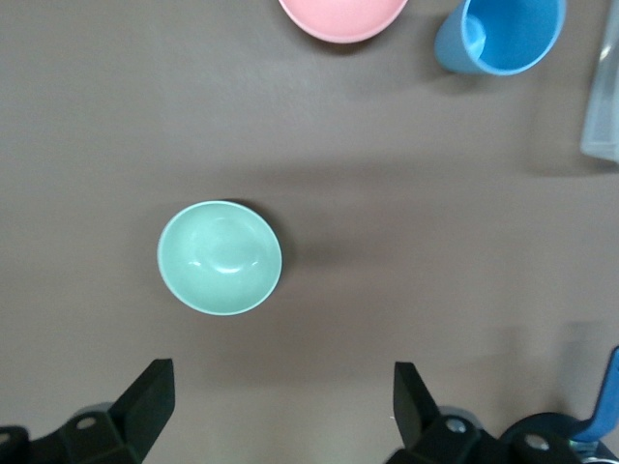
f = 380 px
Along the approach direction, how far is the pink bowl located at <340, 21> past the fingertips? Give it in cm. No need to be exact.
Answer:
24 cm
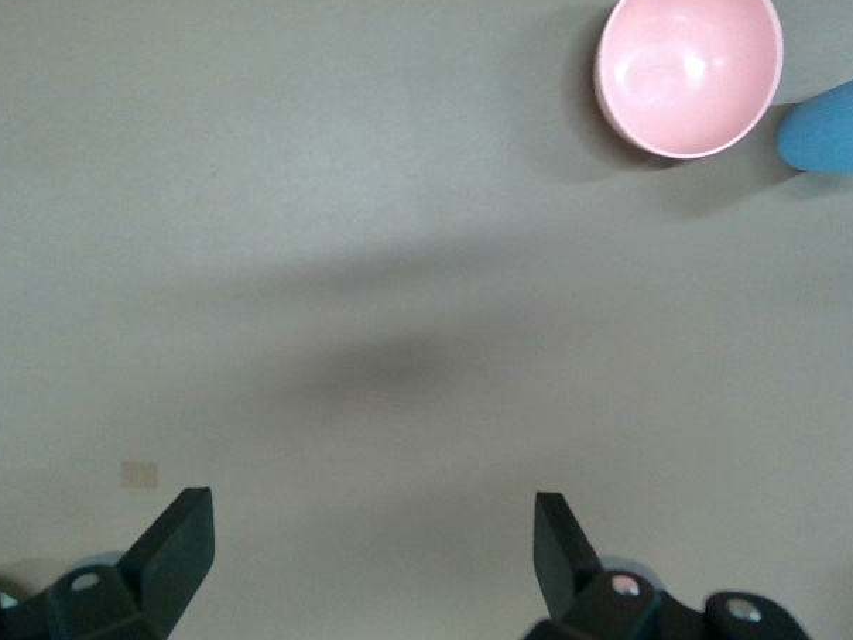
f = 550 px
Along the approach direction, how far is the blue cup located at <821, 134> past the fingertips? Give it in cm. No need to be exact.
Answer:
26 cm
